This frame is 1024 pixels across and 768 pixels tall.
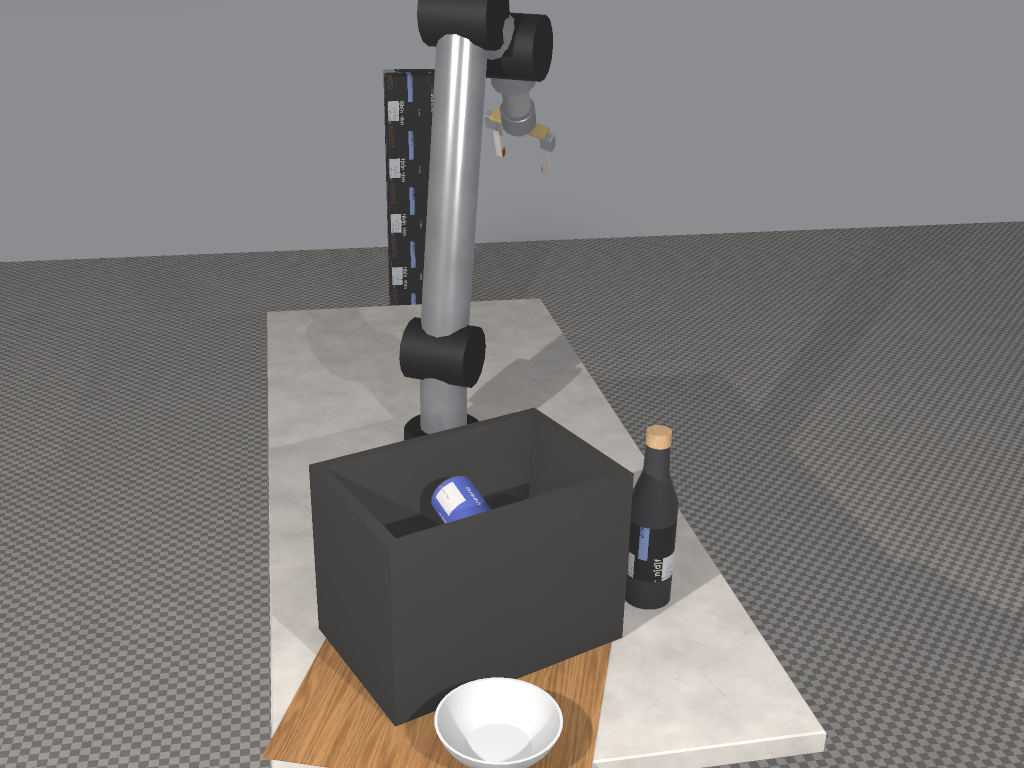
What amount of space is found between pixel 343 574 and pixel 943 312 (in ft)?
14.46

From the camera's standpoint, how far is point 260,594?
2.98 m

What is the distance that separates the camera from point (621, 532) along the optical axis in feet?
4.19

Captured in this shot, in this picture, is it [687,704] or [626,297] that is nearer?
[687,704]

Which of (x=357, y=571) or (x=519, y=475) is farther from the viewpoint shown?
(x=519, y=475)

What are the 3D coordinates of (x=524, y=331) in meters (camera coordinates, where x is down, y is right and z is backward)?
(-0.104, 0.025, -2.255)

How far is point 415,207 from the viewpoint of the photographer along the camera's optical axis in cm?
368.3

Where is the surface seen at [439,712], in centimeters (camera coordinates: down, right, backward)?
(33.6, -7.4, -115.9)

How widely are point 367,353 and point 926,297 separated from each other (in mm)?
3824

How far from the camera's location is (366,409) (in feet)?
6.26

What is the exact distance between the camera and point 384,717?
120.7cm

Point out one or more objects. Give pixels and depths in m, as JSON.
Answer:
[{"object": "bottle", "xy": [652, 526], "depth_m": 1.349}]

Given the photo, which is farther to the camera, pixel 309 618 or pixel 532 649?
pixel 309 618

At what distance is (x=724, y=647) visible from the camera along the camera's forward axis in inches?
52.38

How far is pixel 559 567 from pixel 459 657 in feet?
0.47

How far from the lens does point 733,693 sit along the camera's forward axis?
4.117ft

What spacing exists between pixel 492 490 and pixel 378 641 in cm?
28.1

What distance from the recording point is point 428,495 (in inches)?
53.11
